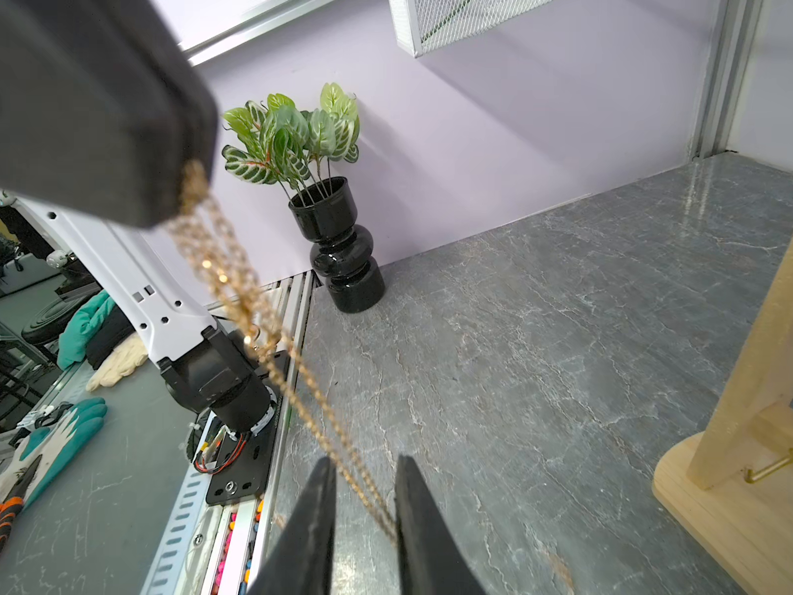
The camera sees the black vase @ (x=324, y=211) at a depth of 44.6 cm.
